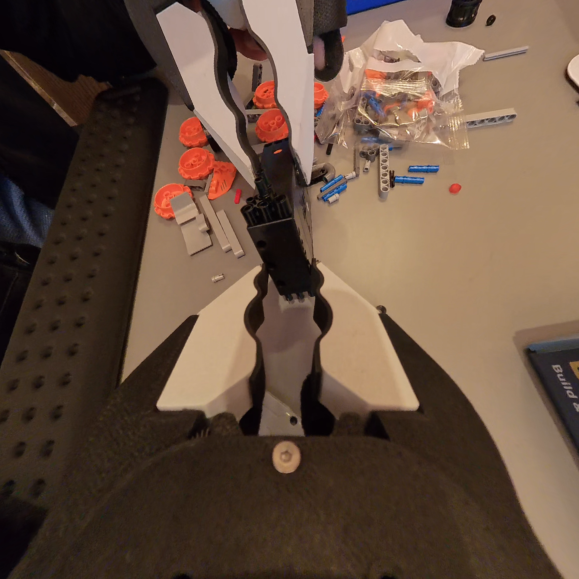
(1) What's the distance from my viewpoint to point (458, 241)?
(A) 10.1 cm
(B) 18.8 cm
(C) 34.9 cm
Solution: B
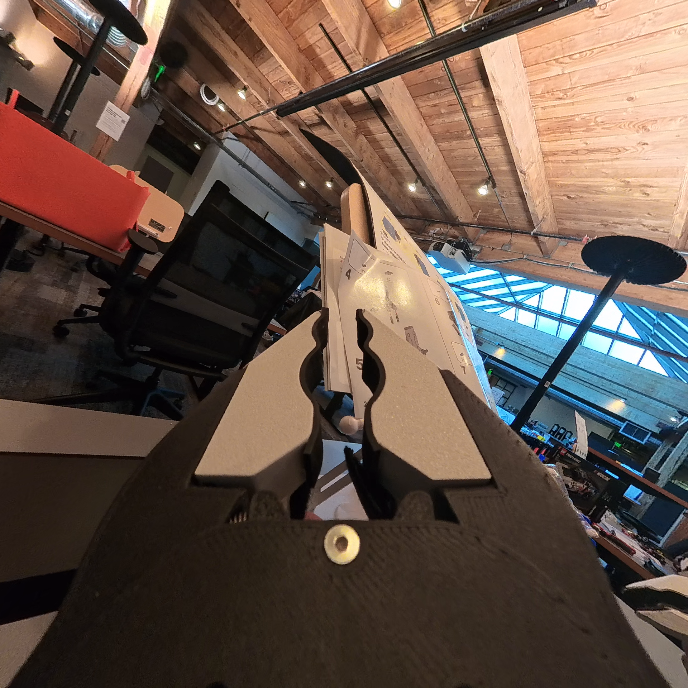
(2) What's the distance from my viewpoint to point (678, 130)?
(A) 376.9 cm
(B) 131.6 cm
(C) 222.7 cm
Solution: C
